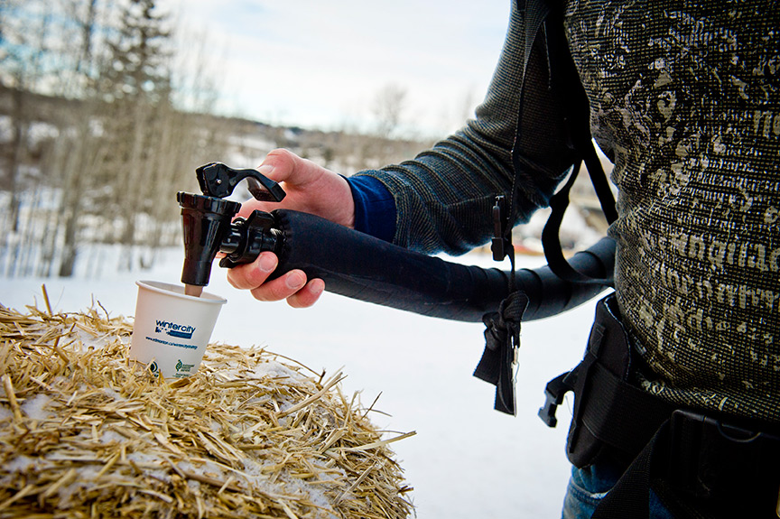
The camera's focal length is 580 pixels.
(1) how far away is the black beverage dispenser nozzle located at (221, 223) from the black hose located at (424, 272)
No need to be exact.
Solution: 17 centimeters.
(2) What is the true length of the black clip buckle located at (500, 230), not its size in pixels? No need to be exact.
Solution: 5 centimeters.
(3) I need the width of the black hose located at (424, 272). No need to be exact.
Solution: 5 centimeters.
